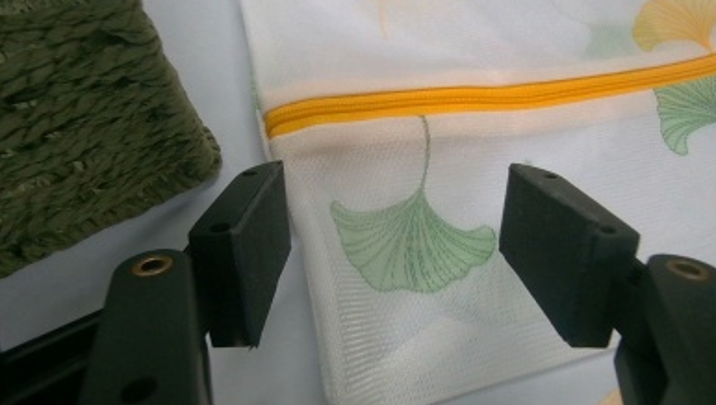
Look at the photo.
Taking depth into account, what's the distance between the olive woven basket at (x=67, y=119) and the surface at (x=0, y=145)?
=> about 1.3 centimeters
What's the distance from my viewpoint to the surface at (x=713, y=326)?
=> about 5.6 centimeters
Guess how far the olive woven basket at (x=67, y=119) is from the lens.
=> about 8.9 centimeters
distance camera the surface at (x=451, y=65)
=> about 16.2 centimeters
depth of the surface at (x=416, y=277)
=> about 12.5 centimeters
